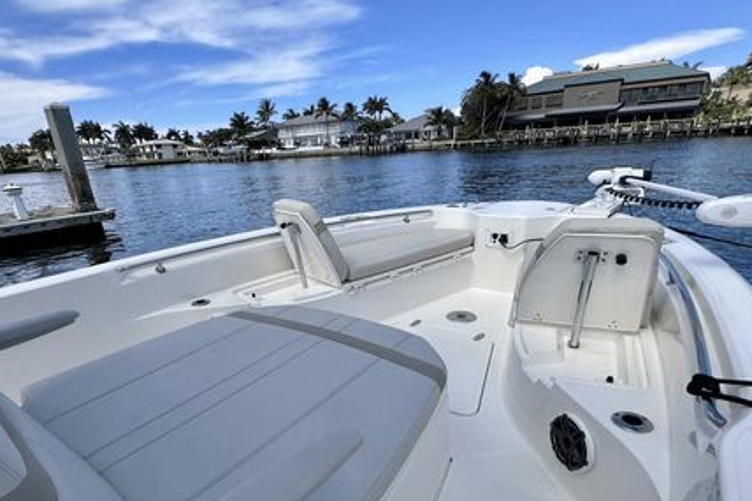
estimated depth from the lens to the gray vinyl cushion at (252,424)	103.4 cm
